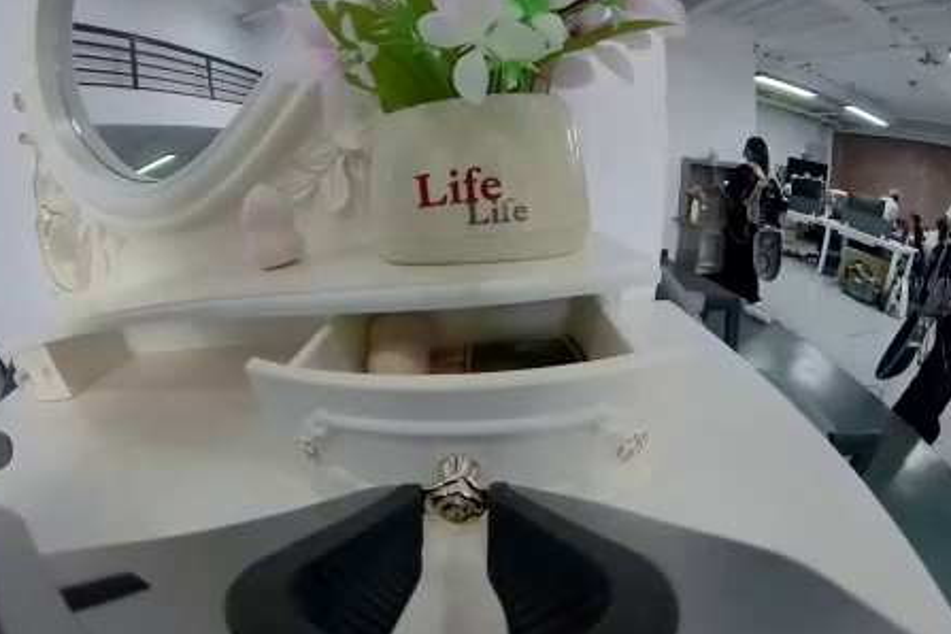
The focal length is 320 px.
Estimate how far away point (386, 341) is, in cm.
16.5
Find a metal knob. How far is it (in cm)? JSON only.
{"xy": [454, 486], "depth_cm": 9.4}
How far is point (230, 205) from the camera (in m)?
0.245
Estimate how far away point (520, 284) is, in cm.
13.4
